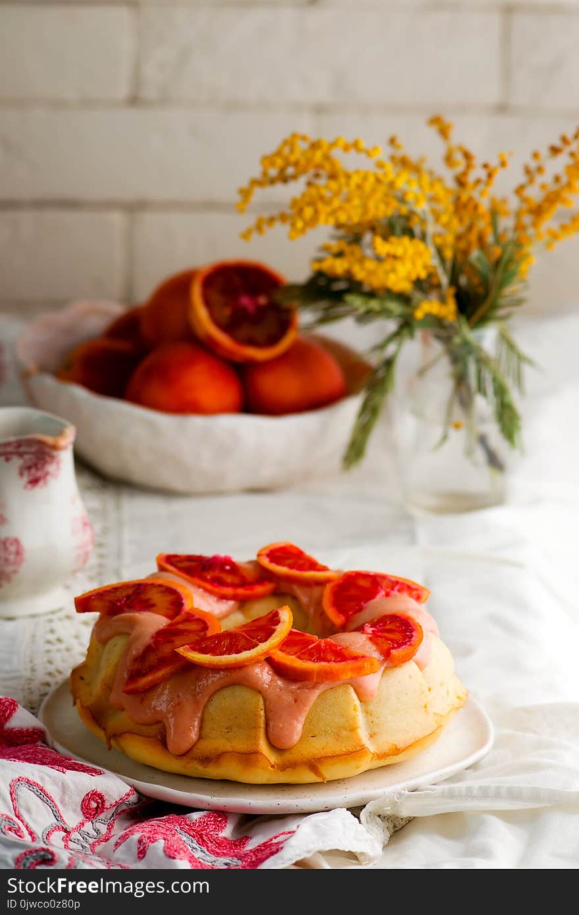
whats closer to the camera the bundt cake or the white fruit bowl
the bundt cake

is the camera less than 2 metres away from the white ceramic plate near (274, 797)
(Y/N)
Y

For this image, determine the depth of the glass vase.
1.38 metres

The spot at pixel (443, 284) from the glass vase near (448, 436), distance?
0.14 metres

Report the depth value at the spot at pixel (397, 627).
0.93 metres

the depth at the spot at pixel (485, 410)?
1.38 metres

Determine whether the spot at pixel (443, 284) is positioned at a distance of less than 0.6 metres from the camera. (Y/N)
N

